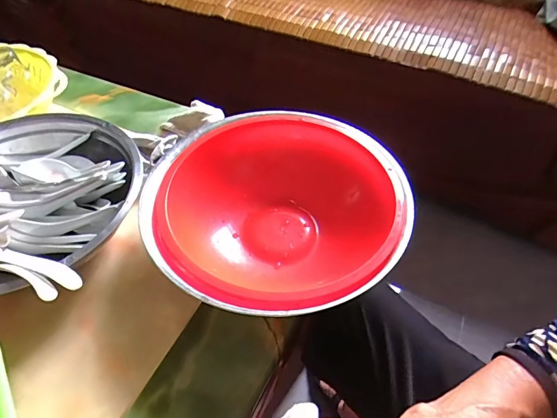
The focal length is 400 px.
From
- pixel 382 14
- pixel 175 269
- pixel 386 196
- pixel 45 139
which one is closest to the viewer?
pixel 175 269

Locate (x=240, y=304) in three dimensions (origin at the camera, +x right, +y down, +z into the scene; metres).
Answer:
(-0.033, 0.082, 0.340)

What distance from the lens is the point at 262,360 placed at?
0.385 m

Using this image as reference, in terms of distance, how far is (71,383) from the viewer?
36.1 cm

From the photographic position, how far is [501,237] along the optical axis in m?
1.005

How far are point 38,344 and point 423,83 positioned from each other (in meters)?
0.835

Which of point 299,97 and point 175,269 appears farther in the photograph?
point 299,97

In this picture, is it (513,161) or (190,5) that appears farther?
(190,5)

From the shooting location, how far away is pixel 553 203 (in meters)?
0.923

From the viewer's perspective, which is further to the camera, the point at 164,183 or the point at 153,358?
the point at 164,183

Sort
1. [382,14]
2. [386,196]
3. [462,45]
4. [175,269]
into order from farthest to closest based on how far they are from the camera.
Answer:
1. [382,14]
2. [462,45]
3. [386,196]
4. [175,269]

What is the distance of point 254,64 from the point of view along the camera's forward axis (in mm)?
961

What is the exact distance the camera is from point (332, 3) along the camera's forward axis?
1.079m

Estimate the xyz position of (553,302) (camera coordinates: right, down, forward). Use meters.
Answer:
(0.691, 0.236, 0.997)

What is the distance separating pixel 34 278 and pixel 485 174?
0.936 metres

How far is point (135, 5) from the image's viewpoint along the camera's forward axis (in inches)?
41.51

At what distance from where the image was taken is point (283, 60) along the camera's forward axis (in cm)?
90.8

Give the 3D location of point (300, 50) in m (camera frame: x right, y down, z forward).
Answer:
(0.050, -0.358, 0.893)

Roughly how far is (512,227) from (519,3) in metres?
0.642

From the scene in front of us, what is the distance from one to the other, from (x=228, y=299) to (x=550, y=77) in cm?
84.5

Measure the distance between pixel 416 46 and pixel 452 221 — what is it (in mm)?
446

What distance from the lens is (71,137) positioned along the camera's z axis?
0.523m

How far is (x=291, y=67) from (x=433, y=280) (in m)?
0.675
